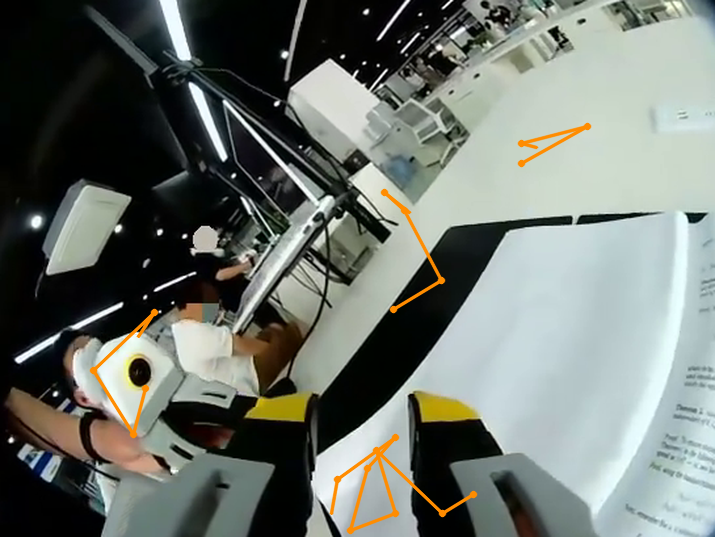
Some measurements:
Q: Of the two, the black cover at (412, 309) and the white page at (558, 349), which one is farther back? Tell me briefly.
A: The black cover, it's more distant.
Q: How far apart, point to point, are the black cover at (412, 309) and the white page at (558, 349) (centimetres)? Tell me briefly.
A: It comes to 17.4 cm.
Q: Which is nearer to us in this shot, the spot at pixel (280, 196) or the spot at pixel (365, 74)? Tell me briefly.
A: The closer one is the spot at pixel (280, 196).
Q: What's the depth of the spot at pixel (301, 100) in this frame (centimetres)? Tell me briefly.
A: I'd estimate 381.5 cm.
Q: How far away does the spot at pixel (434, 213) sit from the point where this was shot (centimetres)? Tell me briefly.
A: Somewhere near 42.3 cm.
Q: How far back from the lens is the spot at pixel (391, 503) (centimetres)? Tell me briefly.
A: The depth is 13.0 cm.
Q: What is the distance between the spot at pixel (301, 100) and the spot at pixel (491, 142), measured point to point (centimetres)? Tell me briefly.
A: Best guess: 434.1 cm.
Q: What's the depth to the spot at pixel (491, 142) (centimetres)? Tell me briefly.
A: Estimated at 43.9 cm.
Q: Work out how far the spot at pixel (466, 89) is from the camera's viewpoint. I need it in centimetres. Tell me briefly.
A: The camera is 201.5 cm from the spot at pixel (466, 89).
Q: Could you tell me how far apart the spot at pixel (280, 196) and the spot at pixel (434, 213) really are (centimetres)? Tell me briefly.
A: It comes to 33.9 cm.
